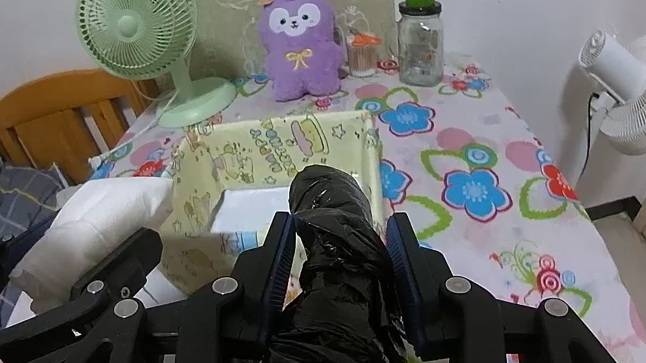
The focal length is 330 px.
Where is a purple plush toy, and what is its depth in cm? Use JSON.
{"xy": [304, 59], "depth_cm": 54.7}
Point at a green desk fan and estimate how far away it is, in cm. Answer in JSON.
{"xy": [136, 11], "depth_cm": 39.8}
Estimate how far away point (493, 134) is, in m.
0.429
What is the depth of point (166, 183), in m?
0.146
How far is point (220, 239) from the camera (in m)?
0.211
